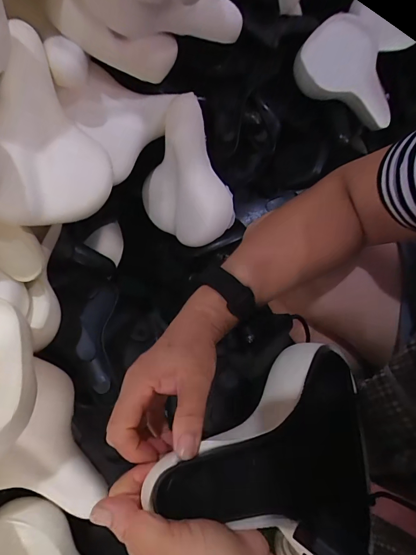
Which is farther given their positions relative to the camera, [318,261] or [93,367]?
[93,367]

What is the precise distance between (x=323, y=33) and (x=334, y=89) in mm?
107

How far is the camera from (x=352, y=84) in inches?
30.23

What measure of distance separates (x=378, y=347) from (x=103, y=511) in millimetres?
360

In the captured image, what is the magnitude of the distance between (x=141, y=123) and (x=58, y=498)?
0.587m

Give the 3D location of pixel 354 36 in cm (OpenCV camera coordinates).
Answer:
(29.1, -47.5, 70.4)

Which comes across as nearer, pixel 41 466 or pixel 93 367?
pixel 41 466

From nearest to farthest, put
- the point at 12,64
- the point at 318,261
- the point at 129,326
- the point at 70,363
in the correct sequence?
the point at 318,261, the point at 12,64, the point at 70,363, the point at 129,326

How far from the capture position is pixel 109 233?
0.738 m

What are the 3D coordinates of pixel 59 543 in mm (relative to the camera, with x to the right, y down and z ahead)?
(-201, 362, 484)

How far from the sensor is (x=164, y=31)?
0.524m

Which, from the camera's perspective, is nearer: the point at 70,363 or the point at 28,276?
the point at 28,276

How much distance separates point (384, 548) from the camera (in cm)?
37.6

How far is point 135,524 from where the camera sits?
0.712 feet

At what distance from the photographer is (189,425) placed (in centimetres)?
25.4

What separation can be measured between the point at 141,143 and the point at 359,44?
492 mm

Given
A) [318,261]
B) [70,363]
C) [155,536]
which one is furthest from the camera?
[70,363]

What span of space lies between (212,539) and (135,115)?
586 millimetres

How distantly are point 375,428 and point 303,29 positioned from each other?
730 mm

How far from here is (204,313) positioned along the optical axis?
30.7 centimetres

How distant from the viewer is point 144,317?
759 millimetres

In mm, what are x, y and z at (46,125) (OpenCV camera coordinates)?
(-239, -226, 528)

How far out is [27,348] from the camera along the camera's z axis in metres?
0.426
